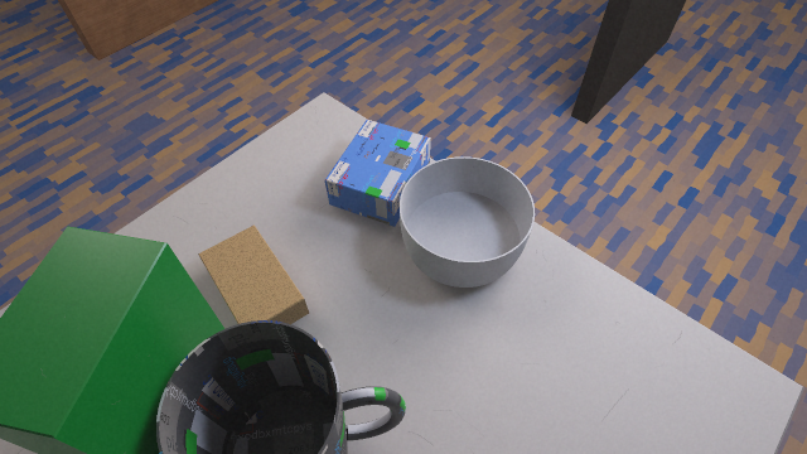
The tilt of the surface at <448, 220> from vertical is 90 deg.
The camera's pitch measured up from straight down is 36 deg.
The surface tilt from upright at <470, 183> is 8 deg.
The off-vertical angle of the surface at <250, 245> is 90 deg.
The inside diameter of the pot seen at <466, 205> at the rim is 110 mm.
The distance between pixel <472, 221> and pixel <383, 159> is 100 mm.
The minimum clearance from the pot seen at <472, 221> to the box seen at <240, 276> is 95 mm.
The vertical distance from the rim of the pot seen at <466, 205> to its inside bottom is 42 mm.
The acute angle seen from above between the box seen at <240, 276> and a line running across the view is 54 deg.
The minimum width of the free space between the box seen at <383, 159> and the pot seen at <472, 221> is 5 mm.
